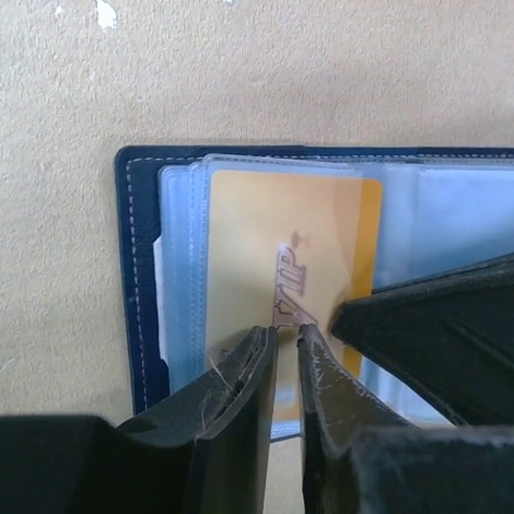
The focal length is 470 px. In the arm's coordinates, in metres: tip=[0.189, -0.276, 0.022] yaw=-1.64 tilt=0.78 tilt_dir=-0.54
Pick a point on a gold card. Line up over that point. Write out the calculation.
Gold card: pixel (293, 223)
Going straight down, the gripper lands at: (268, 322)
Error right in the image ≈ 0.004 m
Error up in the image ≈ 0.035 m
Image right, in the arm's axes = (cos(yaw), sin(yaw)) = (cos(-1.64), sin(-1.64)) = (-0.069, -0.998)
Image up, in the arm's axes = (-sin(yaw), cos(yaw)) = (0.998, -0.069)
Move = error right · image right + error up · image up = 0.004 · (-0.069, -0.998) + 0.035 · (0.998, -0.069) = (0.035, -0.006) m
Goal = tip + move = (0.189, -0.276) + (0.035, -0.006) = (0.224, -0.282) m
Distance to move = √(0.035² + (-0.006)²) = 0.036 m
Lined up before moving (within 0.02 m)? 0.036 ≥ 0.02, so no
